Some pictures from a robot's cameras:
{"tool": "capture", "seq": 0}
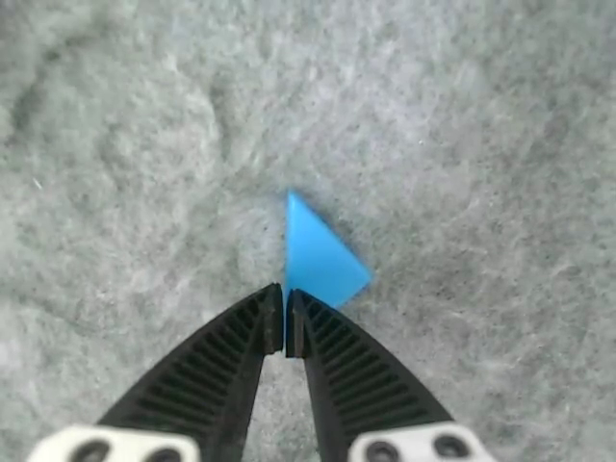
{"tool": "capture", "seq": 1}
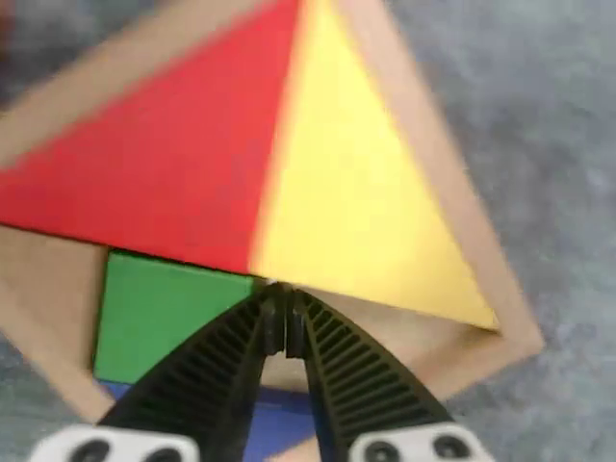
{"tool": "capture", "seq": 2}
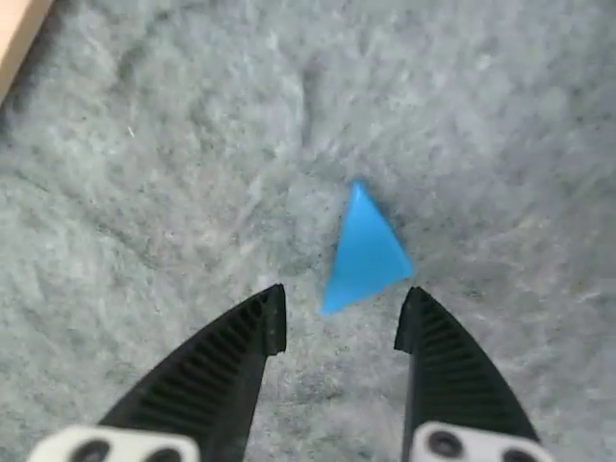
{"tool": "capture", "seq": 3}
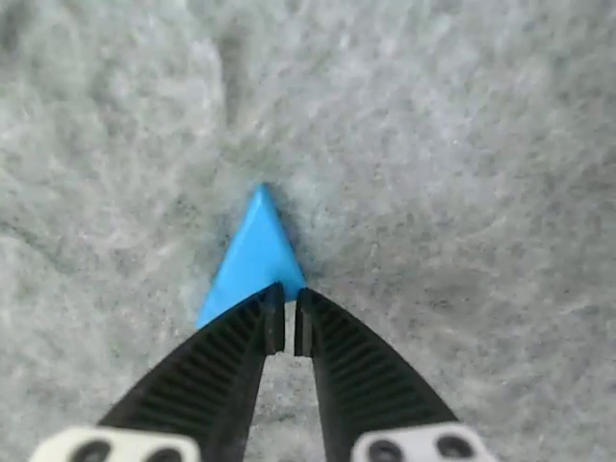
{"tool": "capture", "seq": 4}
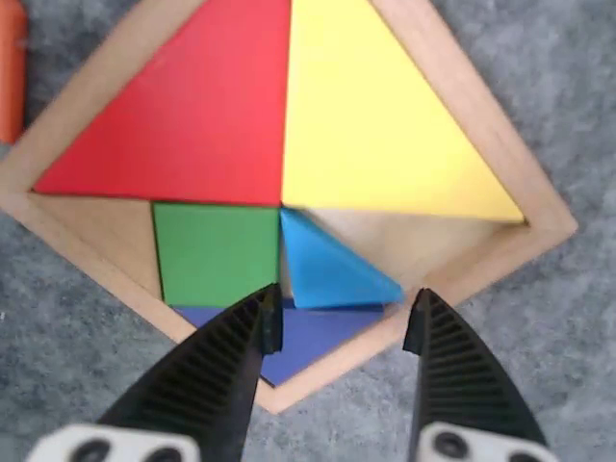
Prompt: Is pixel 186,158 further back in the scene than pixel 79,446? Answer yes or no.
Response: yes

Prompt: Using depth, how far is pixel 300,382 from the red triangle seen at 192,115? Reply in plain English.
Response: They're about 0.098 m apart.

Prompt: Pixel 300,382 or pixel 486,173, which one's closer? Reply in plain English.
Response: Should be pixel 486,173.

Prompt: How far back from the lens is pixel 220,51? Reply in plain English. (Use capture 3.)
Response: The depth is 0.096 m.

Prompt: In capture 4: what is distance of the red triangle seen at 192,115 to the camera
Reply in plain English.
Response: It's roughly 0.112 m from the lens.

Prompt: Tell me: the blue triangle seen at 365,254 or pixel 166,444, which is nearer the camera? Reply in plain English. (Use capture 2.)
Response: Should be pixel 166,444.

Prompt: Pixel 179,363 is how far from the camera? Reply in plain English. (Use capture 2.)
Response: Pixel 179,363 sits about 0.093 m away.

